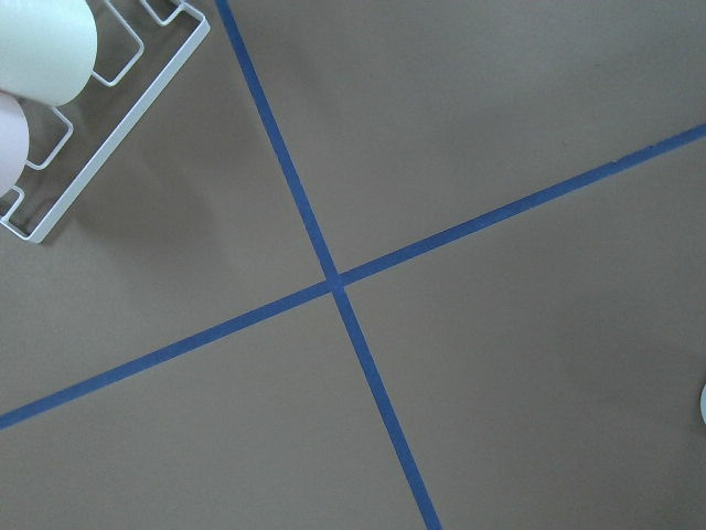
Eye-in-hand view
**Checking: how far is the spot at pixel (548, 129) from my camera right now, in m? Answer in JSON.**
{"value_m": 0.40}

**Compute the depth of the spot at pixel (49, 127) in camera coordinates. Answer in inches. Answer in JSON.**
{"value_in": 16}

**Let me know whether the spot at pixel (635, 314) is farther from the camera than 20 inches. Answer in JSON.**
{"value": false}

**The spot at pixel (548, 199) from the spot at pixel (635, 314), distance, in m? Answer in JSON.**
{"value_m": 0.11}

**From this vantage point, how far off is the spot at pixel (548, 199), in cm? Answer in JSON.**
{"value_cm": 39}

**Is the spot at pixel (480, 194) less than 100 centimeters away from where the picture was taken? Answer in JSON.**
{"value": true}

